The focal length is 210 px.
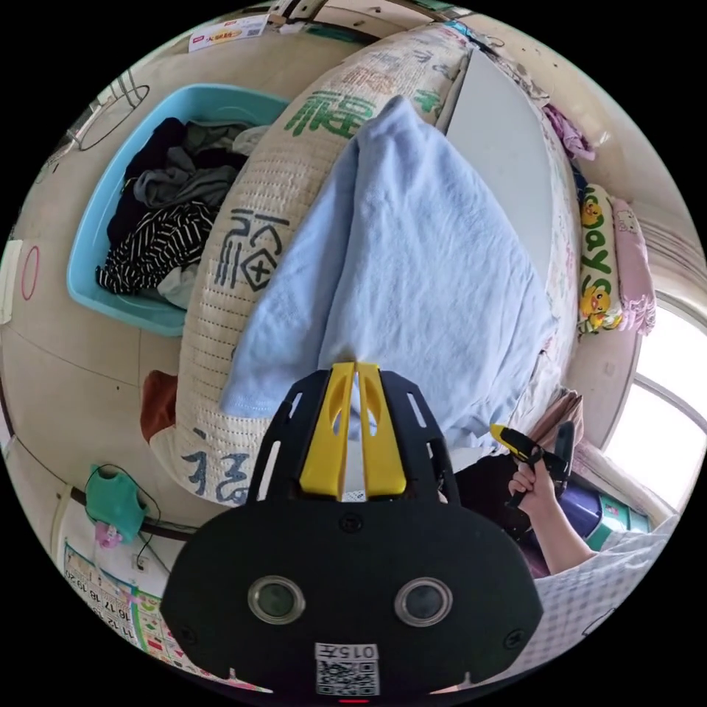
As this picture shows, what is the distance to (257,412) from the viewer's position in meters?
0.17

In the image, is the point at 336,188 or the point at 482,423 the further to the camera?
the point at 482,423

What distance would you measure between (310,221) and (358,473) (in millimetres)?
297

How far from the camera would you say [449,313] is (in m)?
0.21

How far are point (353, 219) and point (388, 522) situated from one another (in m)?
0.20

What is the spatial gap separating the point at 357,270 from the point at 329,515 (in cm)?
16.5

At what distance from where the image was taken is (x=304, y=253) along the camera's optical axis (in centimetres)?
15.5

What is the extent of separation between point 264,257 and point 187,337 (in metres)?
0.11

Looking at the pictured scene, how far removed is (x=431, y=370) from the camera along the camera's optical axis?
0.723ft

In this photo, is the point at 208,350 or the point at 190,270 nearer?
the point at 208,350

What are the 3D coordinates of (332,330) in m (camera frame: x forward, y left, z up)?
(0.173, 0.019, 0.025)

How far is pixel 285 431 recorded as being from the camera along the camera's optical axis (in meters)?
0.08

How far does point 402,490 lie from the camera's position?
2.37 inches

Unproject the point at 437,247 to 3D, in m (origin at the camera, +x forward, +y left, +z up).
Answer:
(0.188, -0.086, 0.117)

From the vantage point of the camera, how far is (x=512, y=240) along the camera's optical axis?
21.8cm

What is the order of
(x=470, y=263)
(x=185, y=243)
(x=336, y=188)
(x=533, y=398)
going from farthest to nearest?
(x=533, y=398), (x=185, y=243), (x=470, y=263), (x=336, y=188)

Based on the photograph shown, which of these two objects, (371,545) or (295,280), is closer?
(371,545)

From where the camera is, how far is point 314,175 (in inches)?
5.67

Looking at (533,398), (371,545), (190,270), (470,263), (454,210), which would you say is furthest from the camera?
(533,398)

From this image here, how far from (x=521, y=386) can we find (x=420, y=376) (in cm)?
38.0

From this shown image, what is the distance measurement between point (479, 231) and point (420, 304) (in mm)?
133

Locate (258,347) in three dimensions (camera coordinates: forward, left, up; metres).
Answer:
(0.161, 0.081, 0.010)

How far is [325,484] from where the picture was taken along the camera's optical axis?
61mm
